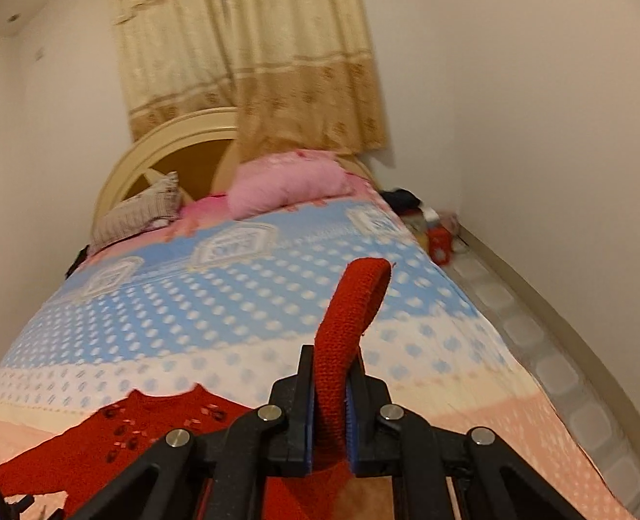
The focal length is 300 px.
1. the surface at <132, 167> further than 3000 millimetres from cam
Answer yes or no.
No
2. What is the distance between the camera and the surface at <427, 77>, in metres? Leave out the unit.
1.510
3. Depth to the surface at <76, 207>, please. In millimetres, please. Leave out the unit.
1628
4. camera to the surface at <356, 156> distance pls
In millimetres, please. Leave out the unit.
1725
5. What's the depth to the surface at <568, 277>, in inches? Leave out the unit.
38.6
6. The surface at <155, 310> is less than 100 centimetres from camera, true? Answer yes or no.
Yes
